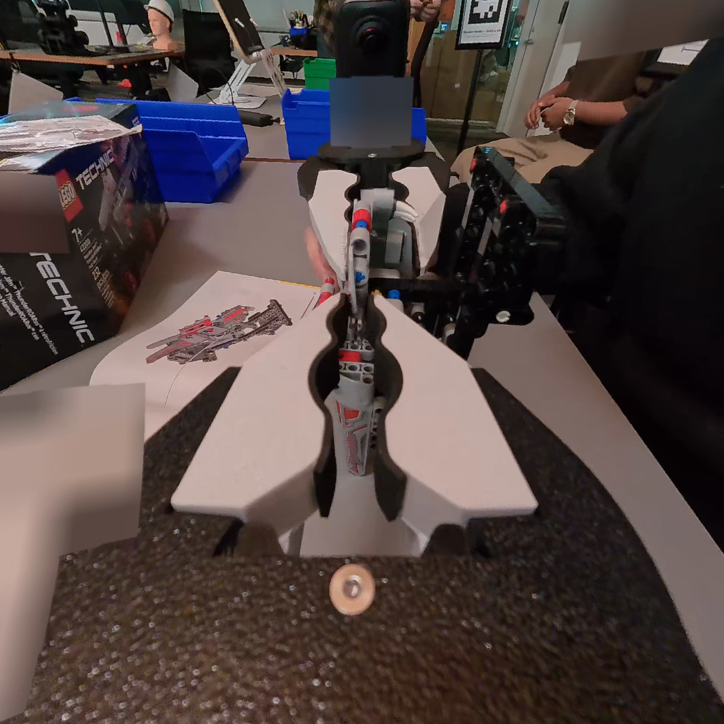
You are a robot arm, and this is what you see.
I want to know how far pixel (x=483, y=119) is from the camera. Reply in plain English.
Answer: In camera coordinates, pixel (x=483, y=119) has a depth of 4182 mm.
Camera distance of pixel (x=591, y=503)? Reply in plain English.
Answer: From where the picture was taken, pixel (x=591, y=503) is about 68 mm away.
Is pixel (x=80, y=318) out past 400 mm from the camera?
Answer: no
